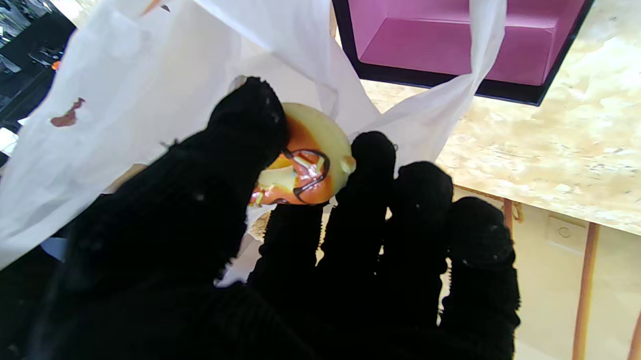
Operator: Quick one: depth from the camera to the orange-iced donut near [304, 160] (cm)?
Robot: Its depth is about 10.0 cm.
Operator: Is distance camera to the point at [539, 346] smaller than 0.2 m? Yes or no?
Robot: No
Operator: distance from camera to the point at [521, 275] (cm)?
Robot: I'd estimate 35.8 cm.
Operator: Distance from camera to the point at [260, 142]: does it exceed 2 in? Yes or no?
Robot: Yes
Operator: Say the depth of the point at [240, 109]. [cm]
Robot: The depth is 8.0 cm.
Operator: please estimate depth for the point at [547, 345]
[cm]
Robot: Maybe 31.0 cm.
